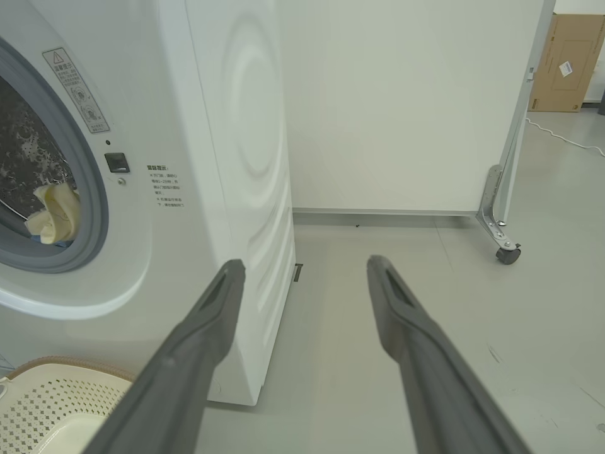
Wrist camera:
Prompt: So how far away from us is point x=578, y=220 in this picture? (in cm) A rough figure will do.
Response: 105 cm

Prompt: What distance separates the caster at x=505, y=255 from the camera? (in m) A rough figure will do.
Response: 0.86 m

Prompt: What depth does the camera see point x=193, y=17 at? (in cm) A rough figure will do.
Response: 28 cm

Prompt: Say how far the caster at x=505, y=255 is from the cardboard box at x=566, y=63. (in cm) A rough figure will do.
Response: 217 cm

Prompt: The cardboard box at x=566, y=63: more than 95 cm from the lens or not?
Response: yep

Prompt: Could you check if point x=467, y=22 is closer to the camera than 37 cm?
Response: nope

